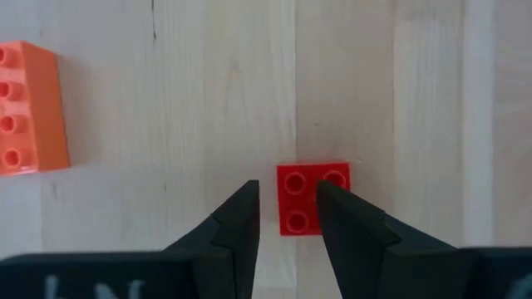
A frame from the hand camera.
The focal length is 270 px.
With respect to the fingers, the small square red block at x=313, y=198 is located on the right.
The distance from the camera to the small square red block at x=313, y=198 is 11.5 cm.
